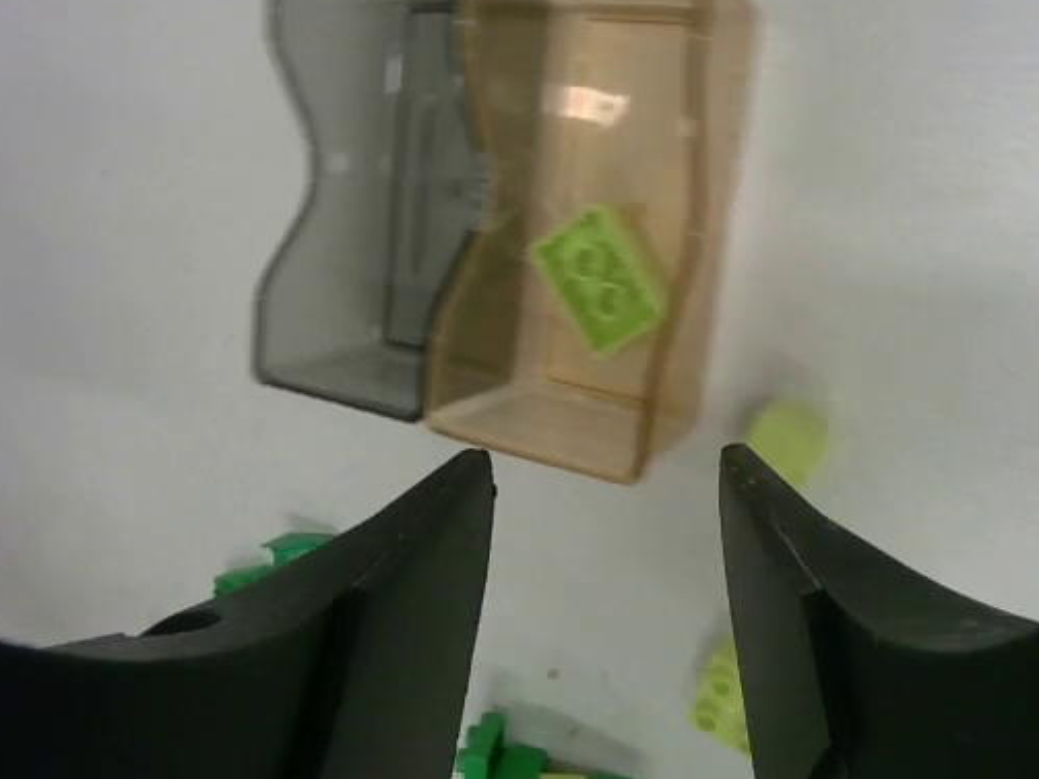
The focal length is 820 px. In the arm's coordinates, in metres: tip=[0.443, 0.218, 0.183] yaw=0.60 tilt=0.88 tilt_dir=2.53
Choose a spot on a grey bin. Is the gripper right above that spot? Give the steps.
Grey bin: at (352, 166)
Going straight down, the gripper lands at: (791, 381)
Offset right in the picture ≈ -0.173 m
Offset up in the picture ≈ 0.086 m
Picture right, in the arm's axes = (cos(yaw), sin(yaw)) = (cos(0.60), sin(0.60)) = (0.825, 0.565)
Picture up, in the arm's axes = (-sin(yaw), cos(yaw)) = (-0.565, 0.825)
Move = offset right × picture right + offset up × picture up = -0.173 × (0.825, 0.565) + 0.086 × (-0.565, 0.825) = (-0.191, -0.027) m
Goal = tip + move = (0.443, 0.218) + (-0.191, -0.027) = (0.252, 0.191) m
Distance to move = √((-0.191)² + (-0.027)²) = 0.193 m
Lined up (within 0.02 m)? 0.193 ≥ 0.02, so no
